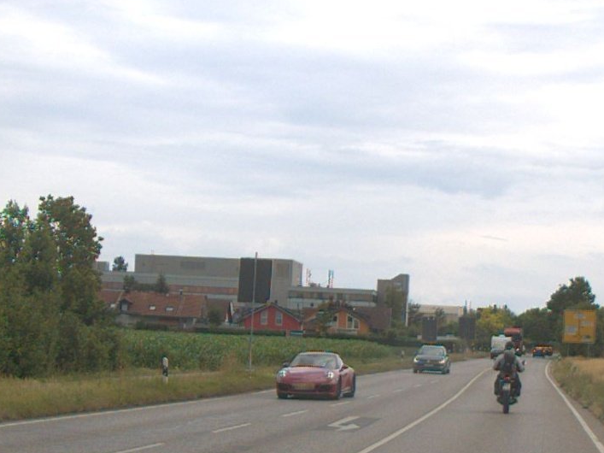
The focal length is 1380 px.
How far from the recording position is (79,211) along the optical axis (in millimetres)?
55207

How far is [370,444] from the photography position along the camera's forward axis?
21110 mm

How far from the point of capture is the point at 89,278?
54035 mm

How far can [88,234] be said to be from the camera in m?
55.5

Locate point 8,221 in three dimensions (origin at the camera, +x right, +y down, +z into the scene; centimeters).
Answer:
(-1087, -18, 5099)

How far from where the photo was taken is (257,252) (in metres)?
51.0

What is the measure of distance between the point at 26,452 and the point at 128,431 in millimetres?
4846

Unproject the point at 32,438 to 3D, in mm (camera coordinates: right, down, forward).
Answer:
(-3967, 2965, 20011)

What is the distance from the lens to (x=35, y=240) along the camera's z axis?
166 ft

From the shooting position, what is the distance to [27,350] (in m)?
45.2

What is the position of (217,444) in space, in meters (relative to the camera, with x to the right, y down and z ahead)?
(-1.25, 3.06, 20.16)

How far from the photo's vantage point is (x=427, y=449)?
67.9 ft

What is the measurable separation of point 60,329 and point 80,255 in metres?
6.10

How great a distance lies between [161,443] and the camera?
66.4ft
